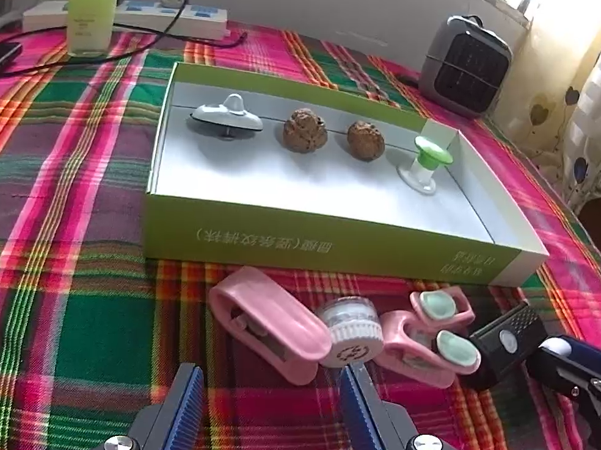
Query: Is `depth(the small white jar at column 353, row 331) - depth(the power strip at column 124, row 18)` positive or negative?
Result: negative
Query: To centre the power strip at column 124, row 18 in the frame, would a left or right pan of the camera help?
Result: left
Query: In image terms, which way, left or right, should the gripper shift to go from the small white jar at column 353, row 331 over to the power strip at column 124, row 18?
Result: left
